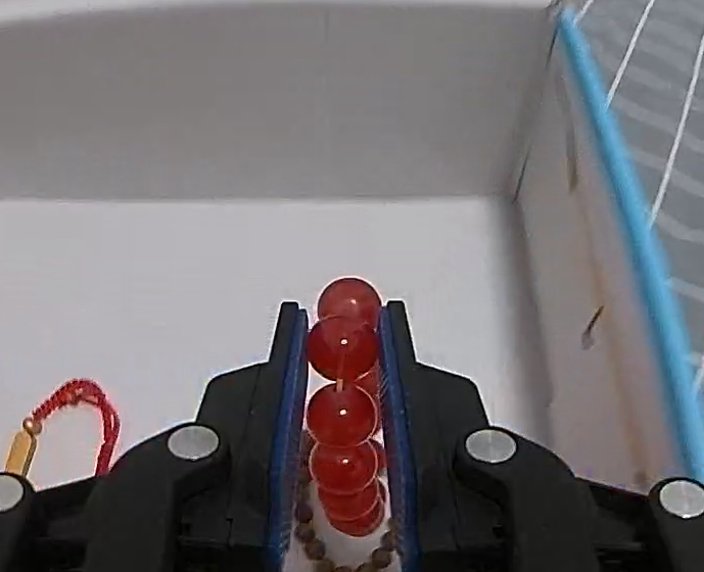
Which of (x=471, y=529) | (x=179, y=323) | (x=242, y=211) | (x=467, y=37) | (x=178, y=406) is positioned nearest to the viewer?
(x=471, y=529)

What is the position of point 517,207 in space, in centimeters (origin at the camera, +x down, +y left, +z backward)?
(-3.8, -8.4, -31.1)

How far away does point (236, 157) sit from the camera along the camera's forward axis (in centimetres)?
29.2

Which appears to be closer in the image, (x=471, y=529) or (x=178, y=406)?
(x=471, y=529)

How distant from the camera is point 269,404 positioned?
0.092 metres

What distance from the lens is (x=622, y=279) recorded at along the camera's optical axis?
0.171 m

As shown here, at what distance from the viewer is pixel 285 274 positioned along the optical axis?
0.298 meters

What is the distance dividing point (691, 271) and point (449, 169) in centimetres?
13.6

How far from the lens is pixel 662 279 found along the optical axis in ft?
0.514

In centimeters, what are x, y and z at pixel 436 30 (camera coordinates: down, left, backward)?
(-9.9, -3.4, -22.9)

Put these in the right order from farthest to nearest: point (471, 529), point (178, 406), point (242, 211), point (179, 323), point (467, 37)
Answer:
point (242, 211) → point (179, 323) → point (178, 406) → point (467, 37) → point (471, 529)

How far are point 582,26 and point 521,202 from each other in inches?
7.31

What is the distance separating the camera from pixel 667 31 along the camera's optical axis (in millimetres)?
395

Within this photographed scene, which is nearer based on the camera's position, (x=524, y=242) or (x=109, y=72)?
(x=109, y=72)

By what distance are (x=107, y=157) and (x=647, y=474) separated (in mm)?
271

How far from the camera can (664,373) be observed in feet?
0.479

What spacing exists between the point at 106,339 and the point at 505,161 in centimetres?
20.8

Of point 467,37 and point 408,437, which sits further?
point 467,37

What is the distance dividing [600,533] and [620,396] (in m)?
0.115

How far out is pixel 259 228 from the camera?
1.020 feet

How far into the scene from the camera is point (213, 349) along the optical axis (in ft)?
0.913

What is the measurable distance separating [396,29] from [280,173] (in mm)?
100

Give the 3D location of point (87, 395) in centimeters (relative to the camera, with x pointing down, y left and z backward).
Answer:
(5.3, 11.7, -26.3)
